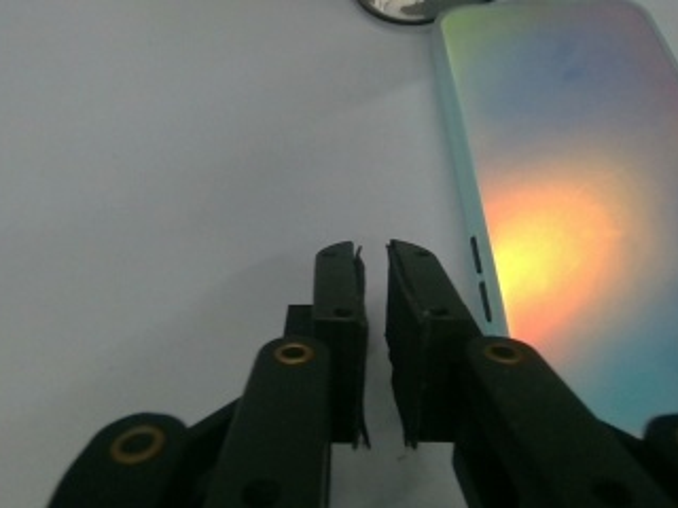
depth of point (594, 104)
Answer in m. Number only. 0.156
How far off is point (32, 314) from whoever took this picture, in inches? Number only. 4.9
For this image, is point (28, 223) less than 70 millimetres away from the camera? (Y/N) N
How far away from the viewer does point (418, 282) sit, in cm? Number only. 8.6
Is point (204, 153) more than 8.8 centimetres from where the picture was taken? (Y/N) Y
